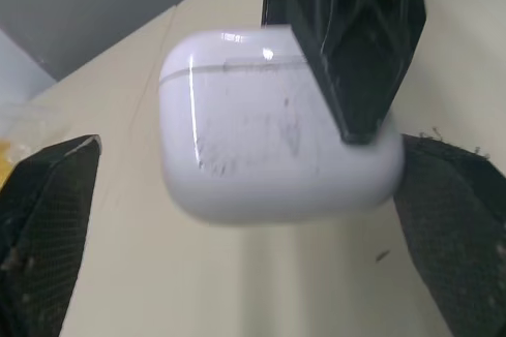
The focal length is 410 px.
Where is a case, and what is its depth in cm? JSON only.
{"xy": [276, 122], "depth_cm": 8.0}
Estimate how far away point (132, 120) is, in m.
0.42
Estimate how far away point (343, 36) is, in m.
0.07
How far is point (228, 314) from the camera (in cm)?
19.1
